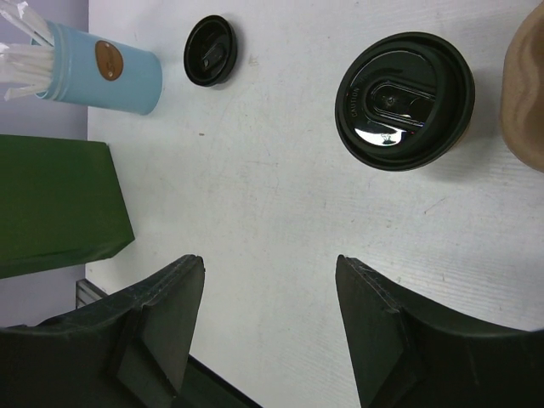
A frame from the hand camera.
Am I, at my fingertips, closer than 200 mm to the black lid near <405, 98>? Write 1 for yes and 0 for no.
1

